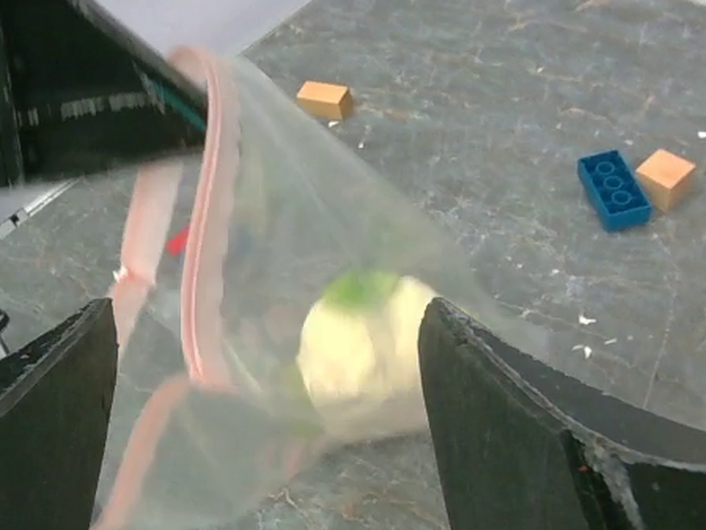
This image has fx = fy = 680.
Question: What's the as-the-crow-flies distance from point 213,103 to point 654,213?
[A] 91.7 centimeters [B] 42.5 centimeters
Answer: B

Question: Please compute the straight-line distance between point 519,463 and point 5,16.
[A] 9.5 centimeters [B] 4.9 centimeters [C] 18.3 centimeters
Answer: C

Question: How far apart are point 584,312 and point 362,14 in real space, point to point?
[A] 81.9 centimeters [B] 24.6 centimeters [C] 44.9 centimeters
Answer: C

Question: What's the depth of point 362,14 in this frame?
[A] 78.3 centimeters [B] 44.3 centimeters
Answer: A

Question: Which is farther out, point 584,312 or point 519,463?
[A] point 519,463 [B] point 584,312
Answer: B

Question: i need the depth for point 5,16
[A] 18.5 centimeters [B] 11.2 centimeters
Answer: A

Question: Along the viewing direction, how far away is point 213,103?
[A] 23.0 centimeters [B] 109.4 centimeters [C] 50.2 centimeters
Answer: A

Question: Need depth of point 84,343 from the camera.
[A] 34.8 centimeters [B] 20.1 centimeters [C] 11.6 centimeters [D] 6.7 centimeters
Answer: C

